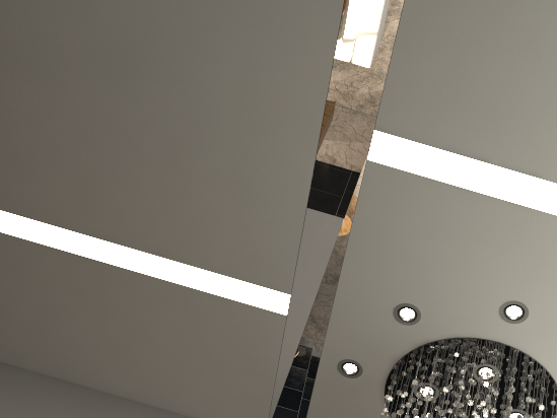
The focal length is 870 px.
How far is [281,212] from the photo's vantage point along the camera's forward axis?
5.75 m

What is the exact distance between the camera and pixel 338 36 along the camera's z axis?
502cm

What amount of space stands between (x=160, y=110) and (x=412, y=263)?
69.9 inches

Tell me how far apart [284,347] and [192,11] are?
2390 mm

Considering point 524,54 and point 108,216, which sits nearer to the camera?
point 524,54

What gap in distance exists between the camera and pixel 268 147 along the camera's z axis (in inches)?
217

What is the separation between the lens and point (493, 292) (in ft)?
18.5

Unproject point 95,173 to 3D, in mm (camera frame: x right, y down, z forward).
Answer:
(-1163, -198, 5990)

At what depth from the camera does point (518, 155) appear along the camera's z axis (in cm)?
509

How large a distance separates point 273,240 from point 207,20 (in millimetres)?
1404

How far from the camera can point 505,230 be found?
5371mm

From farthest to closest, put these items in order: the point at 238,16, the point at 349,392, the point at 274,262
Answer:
the point at 349,392
the point at 274,262
the point at 238,16

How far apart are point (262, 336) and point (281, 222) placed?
1.03 metres

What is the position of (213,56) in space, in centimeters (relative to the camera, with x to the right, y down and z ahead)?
(-35, -80, 529)

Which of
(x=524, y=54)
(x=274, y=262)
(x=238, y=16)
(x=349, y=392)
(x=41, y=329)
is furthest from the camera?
(x=41, y=329)

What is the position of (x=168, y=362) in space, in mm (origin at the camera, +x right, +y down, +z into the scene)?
(-864, 1169, 6856)

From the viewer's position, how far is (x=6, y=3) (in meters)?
5.48

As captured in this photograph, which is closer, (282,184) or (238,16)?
(238,16)

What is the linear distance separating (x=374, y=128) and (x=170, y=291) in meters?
2.03

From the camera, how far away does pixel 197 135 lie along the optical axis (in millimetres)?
5610

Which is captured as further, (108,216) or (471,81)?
(108,216)

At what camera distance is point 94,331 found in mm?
6868

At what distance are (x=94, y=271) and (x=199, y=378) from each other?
115cm
